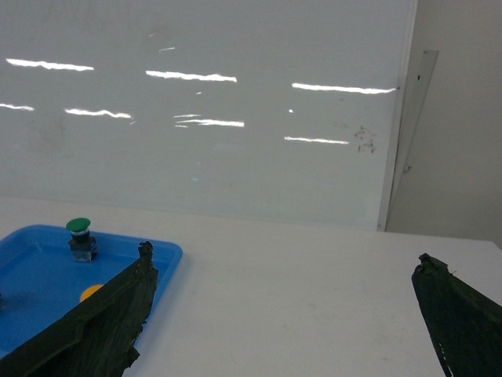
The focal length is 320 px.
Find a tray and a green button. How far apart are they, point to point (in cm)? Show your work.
Tray: pixel (42, 283), depth: about 51.5 cm
Green button: pixel (79, 224), depth: about 53.8 cm
Difference across the image: about 10.6 cm
Depth difference = 53.8 - 51.5 = 2.3 cm
Distance = sqrt(difference across the image^2 + depth difference^2) = sqrt(10.6^2 + 2.3^2) = 10.8 cm
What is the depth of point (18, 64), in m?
0.732
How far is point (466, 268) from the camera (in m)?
0.634
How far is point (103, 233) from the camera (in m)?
0.593
